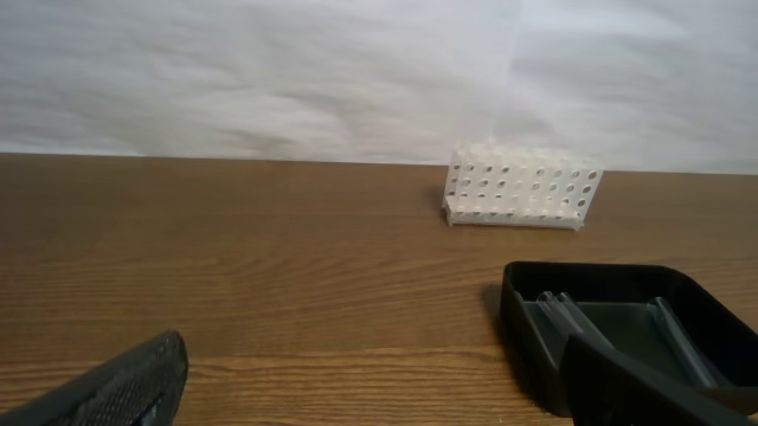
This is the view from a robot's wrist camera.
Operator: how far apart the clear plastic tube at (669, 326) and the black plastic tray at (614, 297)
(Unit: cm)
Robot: 4.9 centimeters.
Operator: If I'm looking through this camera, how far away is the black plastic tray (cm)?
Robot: 38.0 centimeters.
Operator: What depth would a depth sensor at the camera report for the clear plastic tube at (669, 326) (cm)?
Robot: 35.3 centimeters.
